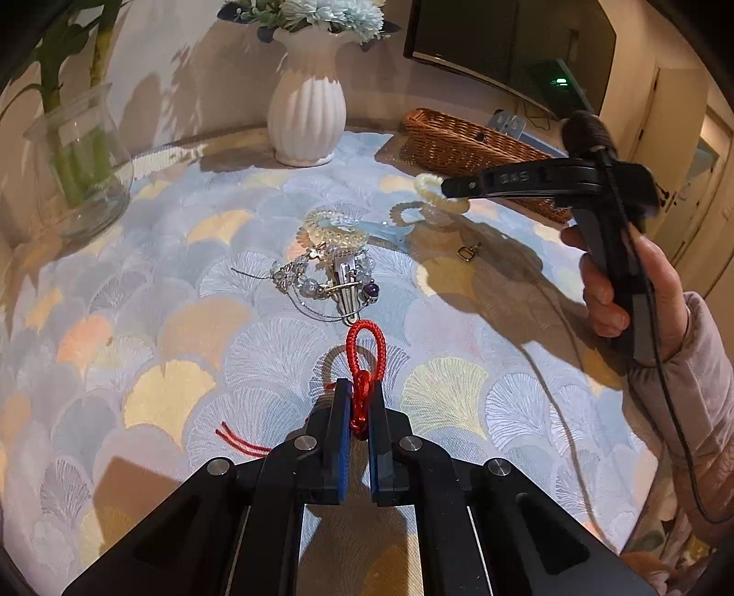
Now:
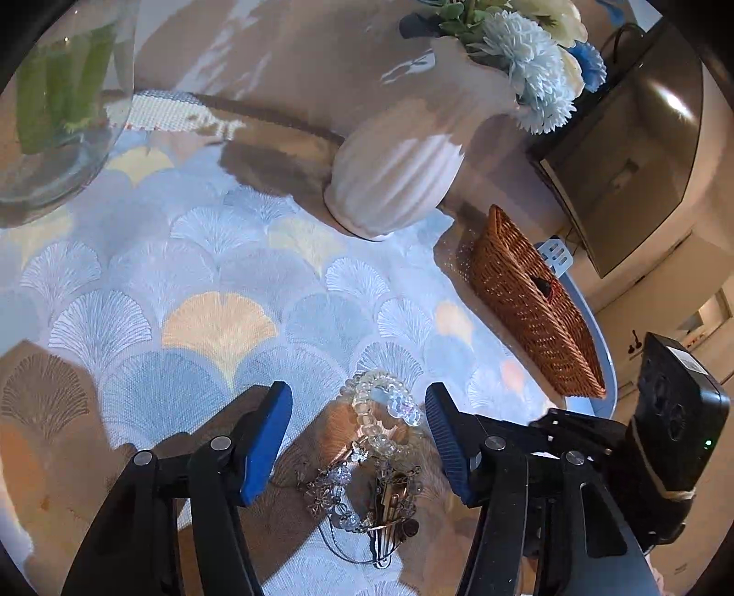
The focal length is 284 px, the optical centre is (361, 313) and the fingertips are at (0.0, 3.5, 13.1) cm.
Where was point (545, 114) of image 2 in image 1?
[359, 27]
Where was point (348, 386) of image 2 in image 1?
[305, 225]
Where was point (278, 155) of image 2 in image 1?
[236, 150]
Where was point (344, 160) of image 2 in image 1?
[270, 129]
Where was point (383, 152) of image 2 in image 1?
[284, 110]
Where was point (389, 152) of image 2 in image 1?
[286, 107]
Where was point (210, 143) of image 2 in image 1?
[190, 163]
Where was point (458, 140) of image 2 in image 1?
[321, 75]
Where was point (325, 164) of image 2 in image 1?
[270, 141]
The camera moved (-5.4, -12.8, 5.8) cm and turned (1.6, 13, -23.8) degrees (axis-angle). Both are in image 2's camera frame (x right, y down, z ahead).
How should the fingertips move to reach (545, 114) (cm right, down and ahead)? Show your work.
In image 1: (359, 27)
Lens distortion: large, but it has little effect on this depth
Without the rotation = (359, 27) rotated by (-1.6, -13, 23.8) degrees = (407, 57)
Parallax in x = 407 − 545 = -138 px
Pixels from centre = 407 − 361 = 46 px
Depth = (focal length × move right − pixels from centre × move ahead) ÷ parallax = (284 × (-5.4) − 46 × 5.8) ÷ (-138) = (-1533.6 − 266.8) ÷ (-138) = -1800.4 ÷ (-138) = 13.0 cm
Right of the camera ≈ 12.9 cm
Down from the camera ≈ -14.0 cm
Offset = (right, down, depth) − fingertips = (12.9, -14.0, 13.0) − (0.0, 3.5, 13.1) = (12.9, -17.5, -0.1) cm
Would closing now pinch that exact spot? no
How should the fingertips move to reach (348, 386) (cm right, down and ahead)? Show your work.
In image 1: (305, 225)
Lens distortion: small
Without the rotation = (305, 225) rotated by (-1.6, -13, 23.8) degrees = (279, 199)
Parallax in y = 199 − 386 = -187 px
Pixels from centre = 199 − 313 = -114 px
Depth = (focal length × move down − pixels from centre × move ahead) ÷ parallax = (284 × (-12.8) − (-114) × 5.8) ÷ (-187) = (-3635.2 − (-661.2)) ÷ (-187) = -2974 ÷ (-187) = 15.9 cm
Right of the camera = (x − centre x) × depth ÷ focal length = (348 − 361) × 15.9 ÷ 284 = -0.7 cm
Down from the camera = (y − centre y) × depth ÷ focal length = (386 − 313) × 15.9 ÷ 284 = 4.1 cm
Offset = (right, down, depth) − fingertips = (-0.7, 4.1, 15.9) − (0.0, 3.5, 13.1) = (-0.7, 0.6, 2.8) cm
Would closing now pinch that exact spot? no
